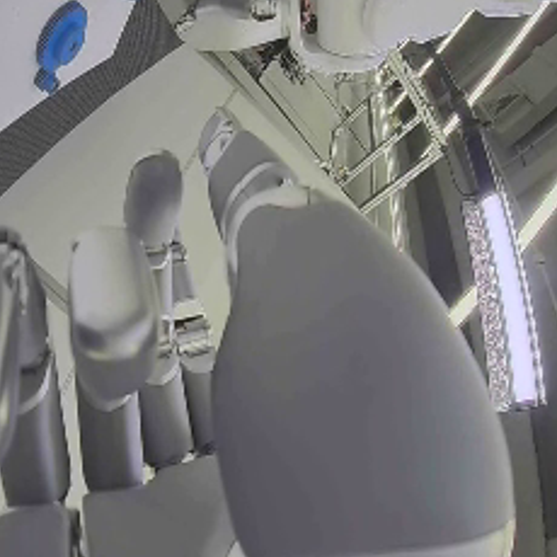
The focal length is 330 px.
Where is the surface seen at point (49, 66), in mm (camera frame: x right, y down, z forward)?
(-213, -160, 234)

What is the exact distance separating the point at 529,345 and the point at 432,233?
2486 millimetres

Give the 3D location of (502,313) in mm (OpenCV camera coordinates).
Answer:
(430, 57, 550)

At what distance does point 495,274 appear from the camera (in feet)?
1.882

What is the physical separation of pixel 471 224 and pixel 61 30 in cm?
72.8

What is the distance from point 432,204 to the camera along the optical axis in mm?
2826

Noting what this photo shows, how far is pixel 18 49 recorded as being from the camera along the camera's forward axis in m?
0.193

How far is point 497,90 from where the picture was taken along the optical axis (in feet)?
9.146

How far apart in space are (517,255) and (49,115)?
797 mm

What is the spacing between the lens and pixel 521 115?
2578 millimetres

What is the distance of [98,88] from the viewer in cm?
43.3

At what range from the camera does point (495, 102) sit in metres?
2.813

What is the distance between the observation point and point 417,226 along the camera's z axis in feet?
9.323

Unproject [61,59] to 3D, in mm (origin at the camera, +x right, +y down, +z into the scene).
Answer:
(-204, -167, 240)

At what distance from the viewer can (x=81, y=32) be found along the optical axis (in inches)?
9.57
